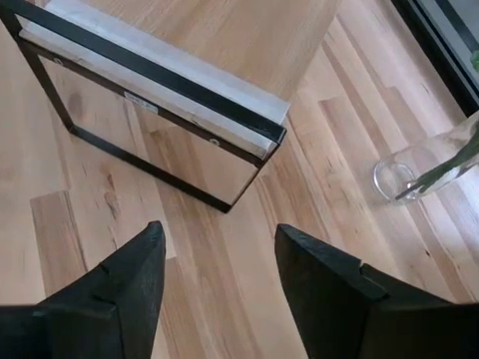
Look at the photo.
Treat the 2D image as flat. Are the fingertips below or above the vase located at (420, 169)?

The fingertips appear below the vase located at (420, 169) in the 2D image.

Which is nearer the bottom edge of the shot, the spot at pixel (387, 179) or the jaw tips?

The jaw tips are closer to the bottom edge than the spot at pixel (387, 179).

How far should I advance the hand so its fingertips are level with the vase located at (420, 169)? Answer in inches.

Roughly 9.4 inches ahead of the tips.

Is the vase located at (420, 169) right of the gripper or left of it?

Confirmed: right.

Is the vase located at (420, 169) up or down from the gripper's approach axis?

You'd move down.

